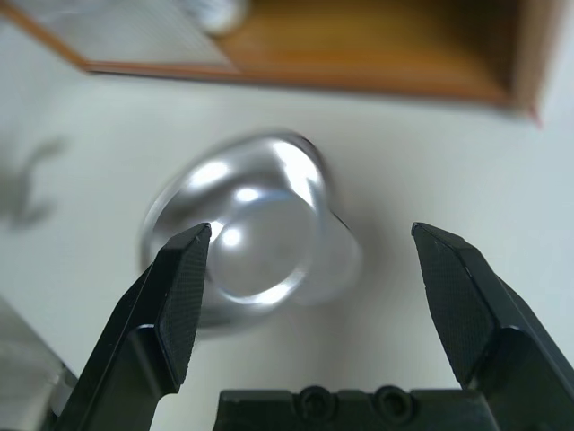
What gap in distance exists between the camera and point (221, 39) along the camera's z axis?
28.8 cm

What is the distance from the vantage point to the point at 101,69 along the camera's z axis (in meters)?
0.421

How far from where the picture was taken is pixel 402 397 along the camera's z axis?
0.201 ft

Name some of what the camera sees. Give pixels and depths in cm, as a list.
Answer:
- steel bowl (250, 233): 24.0 cm

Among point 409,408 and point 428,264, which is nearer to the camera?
point 409,408

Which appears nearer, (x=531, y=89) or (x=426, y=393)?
(x=426, y=393)

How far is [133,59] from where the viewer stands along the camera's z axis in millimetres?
361

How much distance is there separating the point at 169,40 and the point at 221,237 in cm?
18.1

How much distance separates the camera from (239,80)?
304 millimetres

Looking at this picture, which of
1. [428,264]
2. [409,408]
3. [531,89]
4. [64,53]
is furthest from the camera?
[64,53]

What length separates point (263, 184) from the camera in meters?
0.246

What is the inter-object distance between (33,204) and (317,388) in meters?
0.478

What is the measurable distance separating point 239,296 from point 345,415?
17.3cm

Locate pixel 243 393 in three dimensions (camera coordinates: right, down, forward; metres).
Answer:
(-0.007, 0.032, 0.063)

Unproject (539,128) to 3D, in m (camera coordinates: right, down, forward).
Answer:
(0.141, -0.047, 0.190)

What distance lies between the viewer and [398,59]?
22.1cm

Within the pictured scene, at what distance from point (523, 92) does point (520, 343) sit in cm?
17.3

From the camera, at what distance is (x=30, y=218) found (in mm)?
422
